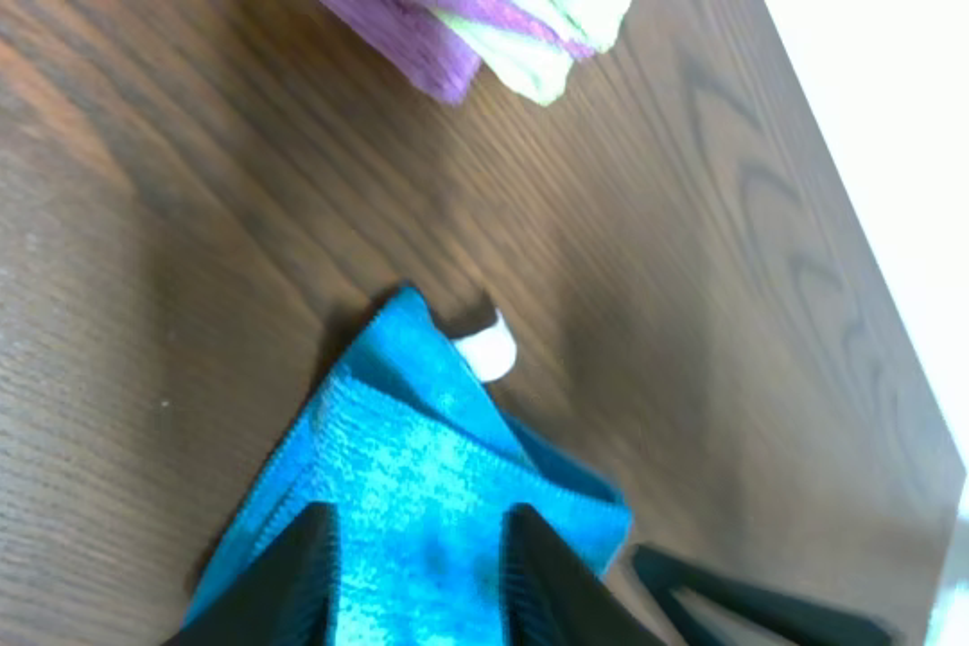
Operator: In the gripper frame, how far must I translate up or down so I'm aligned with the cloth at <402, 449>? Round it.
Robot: Down by 2 in.
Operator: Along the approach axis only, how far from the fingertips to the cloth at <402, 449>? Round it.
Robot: 4 in.
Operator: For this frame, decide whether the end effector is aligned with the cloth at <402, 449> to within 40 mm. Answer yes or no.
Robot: No.
